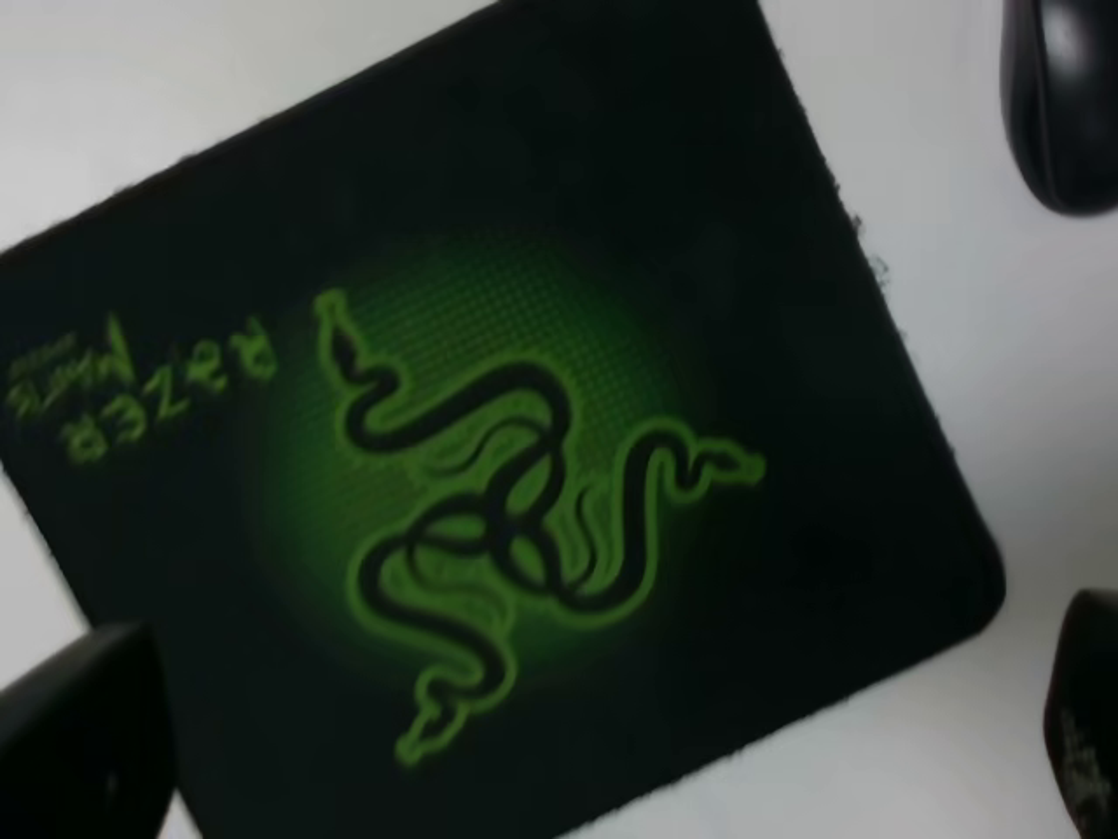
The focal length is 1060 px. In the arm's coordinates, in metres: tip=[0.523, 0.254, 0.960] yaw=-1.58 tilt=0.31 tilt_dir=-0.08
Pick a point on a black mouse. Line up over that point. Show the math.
Black mouse: pixel (1061, 42)
Where the gripper would land: (563, 454)
Offset right in the image ≈ 0.150 m
Offset up in the image ≈ 0.123 m
Image right, in the arm's axes = (cos(yaw), sin(yaw)) = (cos(-1.58), sin(-1.58)) = (-0.009, -1.000)
Image up, in the arm's axes = (-sin(yaw), cos(yaw)) = (1.000, -0.009)
Move = offset right × image right + offset up × image up = 0.150 × (-0.009, -1.000) + 0.123 × (1.000, -0.009) = (0.122, -0.151) m
New position = tip + move = (0.523, 0.254) + (0.122, -0.151) = (0.645, 0.103) m
Distance to move = √(0.122² + (-0.151)²) = 0.194 m
Already lined up (within 0.02 m)? 0.194 ≥ 0.02, so no
